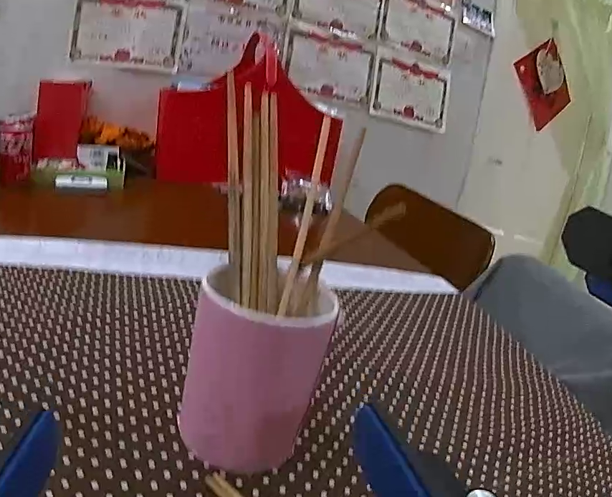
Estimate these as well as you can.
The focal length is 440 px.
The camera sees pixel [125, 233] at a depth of 58 cm.
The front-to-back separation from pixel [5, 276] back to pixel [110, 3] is 52 cm.
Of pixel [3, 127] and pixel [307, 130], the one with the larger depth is pixel [307, 130].
